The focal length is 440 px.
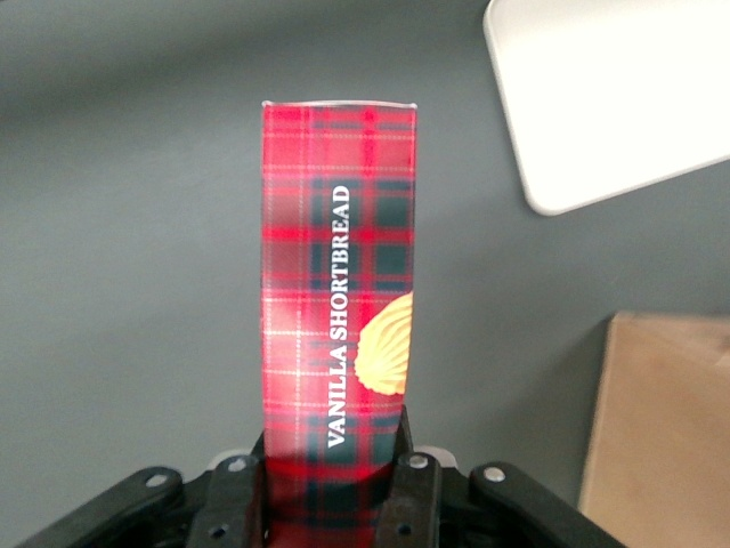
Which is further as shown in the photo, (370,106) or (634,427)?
(634,427)

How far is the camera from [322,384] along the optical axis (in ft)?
0.380

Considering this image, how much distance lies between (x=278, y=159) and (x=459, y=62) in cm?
48.5

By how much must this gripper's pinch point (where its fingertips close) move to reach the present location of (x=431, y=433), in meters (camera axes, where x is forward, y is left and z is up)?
(0.460, -0.102, -0.164)

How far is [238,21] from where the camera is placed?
504 mm

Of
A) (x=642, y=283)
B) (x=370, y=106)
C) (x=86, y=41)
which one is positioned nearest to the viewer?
(x=370, y=106)

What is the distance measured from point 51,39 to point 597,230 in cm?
69.2

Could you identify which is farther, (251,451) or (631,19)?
(631,19)

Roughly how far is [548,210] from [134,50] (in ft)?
1.745

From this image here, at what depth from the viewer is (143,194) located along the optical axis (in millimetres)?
542

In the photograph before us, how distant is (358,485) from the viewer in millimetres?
117

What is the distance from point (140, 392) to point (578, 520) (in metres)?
0.624

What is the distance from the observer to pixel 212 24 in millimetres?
505

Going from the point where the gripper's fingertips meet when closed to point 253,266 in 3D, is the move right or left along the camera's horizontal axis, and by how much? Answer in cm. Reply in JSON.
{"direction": "left", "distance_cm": 13.4}

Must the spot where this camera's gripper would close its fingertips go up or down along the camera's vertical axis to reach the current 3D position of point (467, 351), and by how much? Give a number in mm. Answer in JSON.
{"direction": "down", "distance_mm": 44}

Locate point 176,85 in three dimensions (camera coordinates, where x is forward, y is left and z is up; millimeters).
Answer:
(517, 226, 229)

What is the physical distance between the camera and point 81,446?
61.2 centimetres

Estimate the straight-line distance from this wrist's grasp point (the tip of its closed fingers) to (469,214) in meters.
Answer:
0.442

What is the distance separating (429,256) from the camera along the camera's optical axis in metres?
0.570

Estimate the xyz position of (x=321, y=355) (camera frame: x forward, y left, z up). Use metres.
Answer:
(0.116, 0.012, -0.020)

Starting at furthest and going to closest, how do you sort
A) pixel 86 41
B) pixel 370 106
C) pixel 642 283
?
pixel 642 283 → pixel 86 41 → pixel 370 106

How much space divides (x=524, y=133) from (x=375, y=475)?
20.34 inches

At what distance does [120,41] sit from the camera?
1.658 ft

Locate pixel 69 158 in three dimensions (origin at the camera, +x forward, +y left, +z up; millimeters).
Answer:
(531, 361, 147)

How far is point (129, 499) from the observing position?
0.100 metres

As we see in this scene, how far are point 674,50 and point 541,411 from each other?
0.483 m

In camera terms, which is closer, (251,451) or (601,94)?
(251,451)
